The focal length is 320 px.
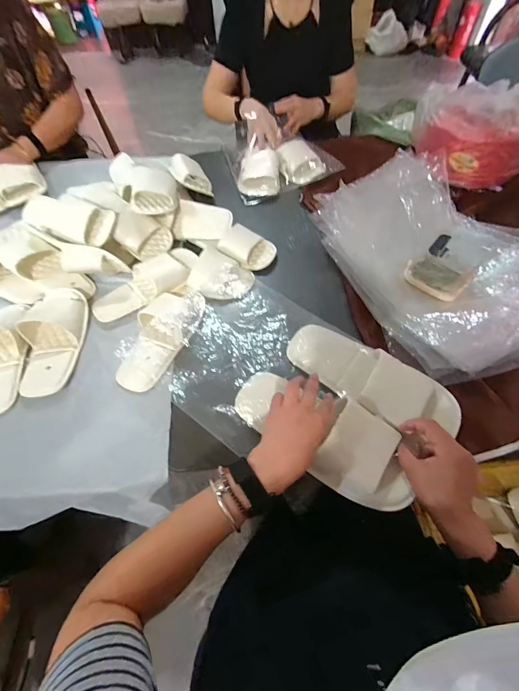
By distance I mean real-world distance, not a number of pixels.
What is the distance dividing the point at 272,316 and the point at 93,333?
345mm

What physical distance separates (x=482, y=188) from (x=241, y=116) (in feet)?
2.495

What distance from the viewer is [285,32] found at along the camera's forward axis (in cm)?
108.2

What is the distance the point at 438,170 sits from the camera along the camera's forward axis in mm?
672

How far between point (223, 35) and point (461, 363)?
55.06 inches

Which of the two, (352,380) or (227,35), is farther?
(227,35)

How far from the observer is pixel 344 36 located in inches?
43.09

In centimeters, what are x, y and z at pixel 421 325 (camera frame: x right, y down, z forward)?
(28.8, -3.5, 56.4)

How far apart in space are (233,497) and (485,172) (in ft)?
3.385

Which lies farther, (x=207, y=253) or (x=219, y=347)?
(x=207, y=253)

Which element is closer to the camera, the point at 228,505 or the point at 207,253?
the point at 228,505

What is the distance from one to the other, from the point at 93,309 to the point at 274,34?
1155 millimetres

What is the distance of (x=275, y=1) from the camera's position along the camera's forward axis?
100.7 cm

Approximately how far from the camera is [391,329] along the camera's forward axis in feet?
1.913

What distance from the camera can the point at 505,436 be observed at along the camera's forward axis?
0.507 meters

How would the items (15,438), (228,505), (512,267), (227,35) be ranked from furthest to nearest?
1. (227,35)
2. (512,267)
3. (15,438)
4. (228,505)

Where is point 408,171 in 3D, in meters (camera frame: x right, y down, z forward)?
(0.313, -0.365, 0.666)

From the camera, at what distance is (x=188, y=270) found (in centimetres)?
66.8

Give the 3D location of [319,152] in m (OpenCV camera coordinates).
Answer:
(0.177, -0.572, 0.940)

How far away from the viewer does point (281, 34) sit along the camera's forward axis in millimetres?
1087

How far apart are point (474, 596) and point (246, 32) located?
1.601 m

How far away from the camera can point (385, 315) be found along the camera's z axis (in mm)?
604

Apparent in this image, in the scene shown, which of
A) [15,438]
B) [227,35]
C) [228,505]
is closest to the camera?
[228,505]
